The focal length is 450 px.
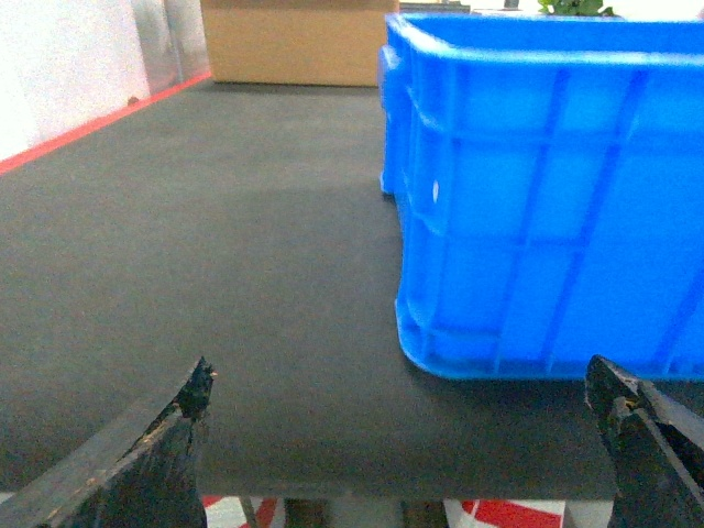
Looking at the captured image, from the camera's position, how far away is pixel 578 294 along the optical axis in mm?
220

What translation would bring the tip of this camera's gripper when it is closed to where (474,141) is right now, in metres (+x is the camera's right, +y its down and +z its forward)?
(0.037, -0.076, 0.078)

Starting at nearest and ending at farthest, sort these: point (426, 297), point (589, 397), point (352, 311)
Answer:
point (589, 397)
point (426, 297)
point (352, 311)

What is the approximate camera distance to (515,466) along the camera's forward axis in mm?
221

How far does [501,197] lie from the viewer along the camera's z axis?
0.633ft

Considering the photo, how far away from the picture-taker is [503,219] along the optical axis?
0.652 feet

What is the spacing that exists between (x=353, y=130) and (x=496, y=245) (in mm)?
578

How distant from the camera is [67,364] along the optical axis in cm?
26.8

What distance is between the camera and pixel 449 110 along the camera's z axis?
0.173m

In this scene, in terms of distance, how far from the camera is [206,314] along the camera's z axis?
30.7 cm

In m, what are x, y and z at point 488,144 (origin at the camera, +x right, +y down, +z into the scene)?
(0.052, -0.052, 0.180)

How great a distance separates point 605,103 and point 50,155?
0.698 metres

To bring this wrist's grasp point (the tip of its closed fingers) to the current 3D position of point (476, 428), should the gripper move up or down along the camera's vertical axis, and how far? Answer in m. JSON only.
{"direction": "down", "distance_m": 0.059}

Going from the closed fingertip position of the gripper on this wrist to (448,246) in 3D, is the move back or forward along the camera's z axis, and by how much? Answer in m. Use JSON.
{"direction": "forward", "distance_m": 0.110}

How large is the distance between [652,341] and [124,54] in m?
1.032

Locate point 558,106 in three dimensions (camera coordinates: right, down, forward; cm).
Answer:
(7.5, -6.4, 16.9)

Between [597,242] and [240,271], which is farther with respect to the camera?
[240,271]

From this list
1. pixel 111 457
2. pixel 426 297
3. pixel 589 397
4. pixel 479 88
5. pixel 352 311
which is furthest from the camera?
pixel 352 311

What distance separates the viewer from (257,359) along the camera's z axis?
0.271m

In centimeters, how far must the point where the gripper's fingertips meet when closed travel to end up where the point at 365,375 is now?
16.6

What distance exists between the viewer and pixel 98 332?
29.0 cm

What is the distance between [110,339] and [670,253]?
31.9cm

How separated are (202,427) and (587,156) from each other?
0.173 m

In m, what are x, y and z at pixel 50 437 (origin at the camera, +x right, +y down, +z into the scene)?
(-0.162, 0.086, 0.231)

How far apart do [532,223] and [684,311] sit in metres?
0.100

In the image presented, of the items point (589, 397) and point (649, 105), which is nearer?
point (589, 397)

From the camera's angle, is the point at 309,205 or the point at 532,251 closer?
the point at 532,251
